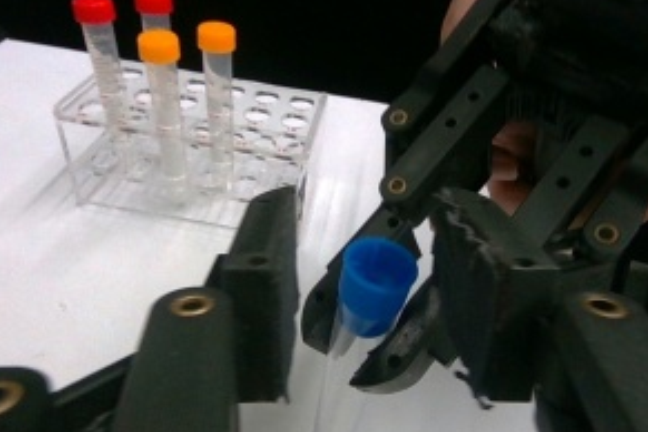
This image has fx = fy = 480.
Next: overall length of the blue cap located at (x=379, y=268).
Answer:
2 centimetres.
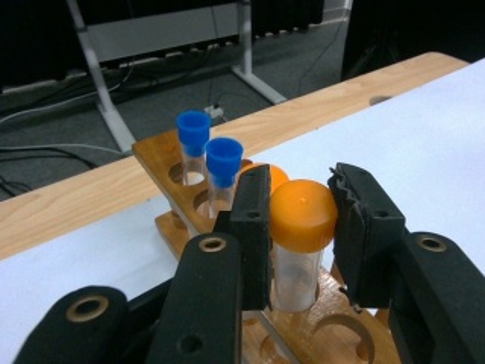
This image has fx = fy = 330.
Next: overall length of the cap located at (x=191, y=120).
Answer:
2 centimetres.
